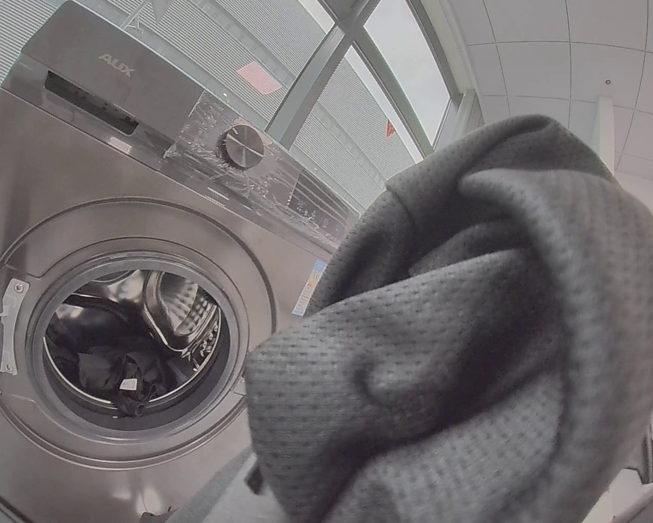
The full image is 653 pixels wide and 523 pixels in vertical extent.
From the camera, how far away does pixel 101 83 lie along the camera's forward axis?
0.619ft

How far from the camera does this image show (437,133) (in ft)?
7.418

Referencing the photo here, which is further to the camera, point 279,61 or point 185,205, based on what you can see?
point 279,61

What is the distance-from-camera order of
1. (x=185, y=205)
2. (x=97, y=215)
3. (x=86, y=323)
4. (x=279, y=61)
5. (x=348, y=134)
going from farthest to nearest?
(x=348, y=134)
(x=279, y=61)
(x=86, y=323)
(x=185, y=205)
(x=97, y=215)

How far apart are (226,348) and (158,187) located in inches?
11.13

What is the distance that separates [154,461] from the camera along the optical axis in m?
0.359

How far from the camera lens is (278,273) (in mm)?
441

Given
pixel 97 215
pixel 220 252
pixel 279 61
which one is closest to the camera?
pixel 97 215

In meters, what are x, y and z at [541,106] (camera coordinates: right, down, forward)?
(2.061, -1.455, 1.870)

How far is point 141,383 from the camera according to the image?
0.412 m

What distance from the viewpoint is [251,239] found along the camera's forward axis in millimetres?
386

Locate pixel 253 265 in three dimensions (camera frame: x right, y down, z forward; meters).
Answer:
(-0.115, 0.006, 0.412)

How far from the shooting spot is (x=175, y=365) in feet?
1.940

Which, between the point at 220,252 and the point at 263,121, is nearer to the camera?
the point at 220,252

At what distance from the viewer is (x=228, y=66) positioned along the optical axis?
37.51 inches

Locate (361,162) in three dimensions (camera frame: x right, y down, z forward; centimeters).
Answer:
(23.2, -64.8, 167.2)

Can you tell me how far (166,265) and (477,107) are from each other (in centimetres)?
305.7

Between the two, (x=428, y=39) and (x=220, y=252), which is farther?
(x=428, y=39)

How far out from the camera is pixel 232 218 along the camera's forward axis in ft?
1.163

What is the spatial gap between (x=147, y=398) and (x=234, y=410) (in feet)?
0.549

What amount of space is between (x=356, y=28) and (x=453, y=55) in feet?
4.449

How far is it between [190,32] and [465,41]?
2.159 meters

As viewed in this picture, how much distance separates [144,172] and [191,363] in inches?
21.59
